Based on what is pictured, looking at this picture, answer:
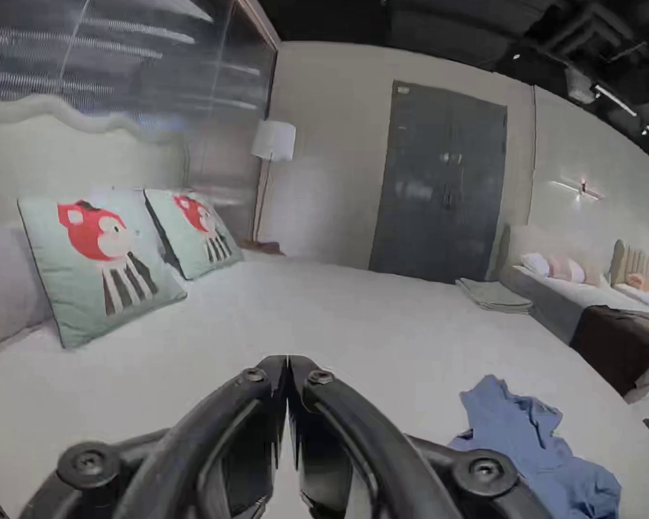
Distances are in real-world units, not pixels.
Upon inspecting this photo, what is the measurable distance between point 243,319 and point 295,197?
238.8 cm

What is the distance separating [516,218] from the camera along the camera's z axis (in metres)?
2.709

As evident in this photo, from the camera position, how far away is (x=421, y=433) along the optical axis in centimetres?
39.9

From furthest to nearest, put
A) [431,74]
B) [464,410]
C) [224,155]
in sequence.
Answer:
1. [431,74]
2. [224,155]
3. [464,410]

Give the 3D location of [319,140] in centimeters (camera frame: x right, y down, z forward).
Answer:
(-3.8, -131.0, 278.5)

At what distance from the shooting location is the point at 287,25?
8.261 feet

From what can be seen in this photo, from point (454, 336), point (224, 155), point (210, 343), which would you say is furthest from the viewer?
point (224, 155)

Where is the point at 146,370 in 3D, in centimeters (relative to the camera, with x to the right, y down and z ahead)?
(-33.8, 22.3, 41.9)

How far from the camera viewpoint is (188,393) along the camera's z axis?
0.401 meters

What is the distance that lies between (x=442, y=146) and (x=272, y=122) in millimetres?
1866

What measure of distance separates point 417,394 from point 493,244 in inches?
116.45

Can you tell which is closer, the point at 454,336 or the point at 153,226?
the point at 454,336

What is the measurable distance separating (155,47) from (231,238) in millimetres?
1153

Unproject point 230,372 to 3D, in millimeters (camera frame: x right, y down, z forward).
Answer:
(-183, 228, 487)

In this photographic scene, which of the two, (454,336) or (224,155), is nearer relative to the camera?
(454,336)

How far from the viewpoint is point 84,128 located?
2.218ft

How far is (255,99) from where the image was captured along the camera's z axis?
2.370m

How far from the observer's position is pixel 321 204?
292.8cm

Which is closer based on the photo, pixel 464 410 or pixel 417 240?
pixel 464 410

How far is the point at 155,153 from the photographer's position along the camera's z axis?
1.143 m

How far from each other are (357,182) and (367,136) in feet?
1.745

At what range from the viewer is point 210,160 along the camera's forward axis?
1.800 meters

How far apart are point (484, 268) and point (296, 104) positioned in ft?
9.513
